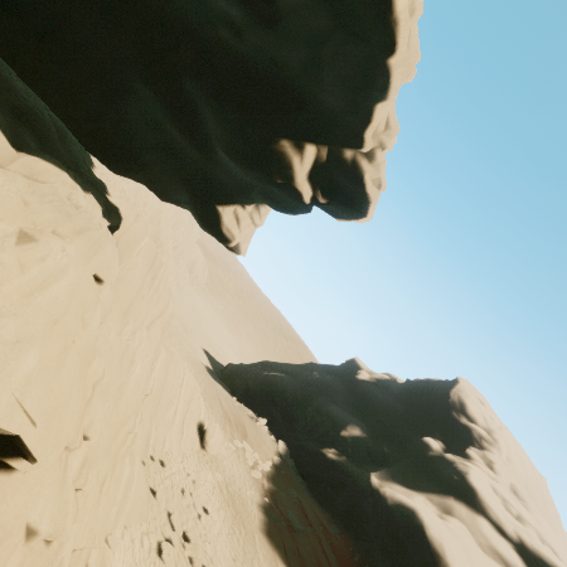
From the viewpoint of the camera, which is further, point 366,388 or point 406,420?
point 366,388

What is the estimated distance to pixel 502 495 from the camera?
36.0m

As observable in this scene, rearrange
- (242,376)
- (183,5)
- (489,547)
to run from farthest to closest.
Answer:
(242,376)
(489,547)
(183,5)

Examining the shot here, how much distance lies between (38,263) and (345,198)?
28.8 feet

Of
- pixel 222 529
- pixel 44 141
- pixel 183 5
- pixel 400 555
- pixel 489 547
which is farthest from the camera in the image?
pixel 489 547

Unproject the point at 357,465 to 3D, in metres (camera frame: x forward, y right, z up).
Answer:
(35.60, 5.68, -14.48)

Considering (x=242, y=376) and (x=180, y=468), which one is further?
(x=242, y=376)

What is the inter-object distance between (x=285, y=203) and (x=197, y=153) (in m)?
3.20

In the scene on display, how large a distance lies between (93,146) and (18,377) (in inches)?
367

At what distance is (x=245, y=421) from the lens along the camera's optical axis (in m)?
34.5

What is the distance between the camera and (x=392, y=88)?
26.7ft

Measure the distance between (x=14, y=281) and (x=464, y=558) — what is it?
29487 mm

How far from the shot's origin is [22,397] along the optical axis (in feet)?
17.3

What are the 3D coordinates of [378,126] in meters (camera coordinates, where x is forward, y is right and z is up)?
(9.80, 2.29, 3.88)

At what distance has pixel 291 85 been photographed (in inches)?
351

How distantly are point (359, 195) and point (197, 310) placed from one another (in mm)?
66931

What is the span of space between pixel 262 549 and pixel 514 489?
2584cm

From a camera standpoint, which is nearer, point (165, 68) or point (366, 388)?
point (165, 68)

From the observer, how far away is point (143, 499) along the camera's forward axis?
52.2 feet

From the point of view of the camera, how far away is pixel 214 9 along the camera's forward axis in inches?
308

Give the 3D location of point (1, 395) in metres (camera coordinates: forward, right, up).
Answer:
(4.94, -3.58, -1.40)

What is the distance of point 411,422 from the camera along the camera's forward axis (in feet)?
142

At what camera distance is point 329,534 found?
2813cm
